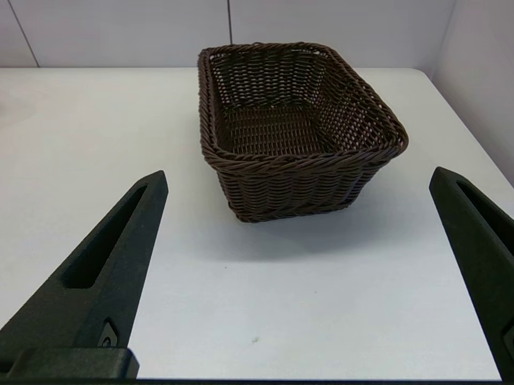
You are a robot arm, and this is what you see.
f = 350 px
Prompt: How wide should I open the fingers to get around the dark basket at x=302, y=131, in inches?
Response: 8 inches

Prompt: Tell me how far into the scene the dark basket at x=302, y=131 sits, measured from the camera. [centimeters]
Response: 49 centimeters

